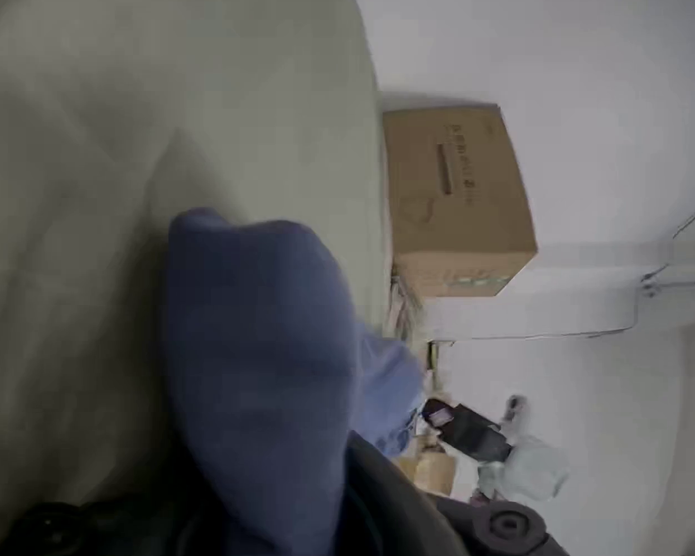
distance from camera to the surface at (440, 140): 4 ft
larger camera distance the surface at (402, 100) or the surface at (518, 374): the surface at (518, 374)
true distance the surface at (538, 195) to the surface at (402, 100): 3 ft
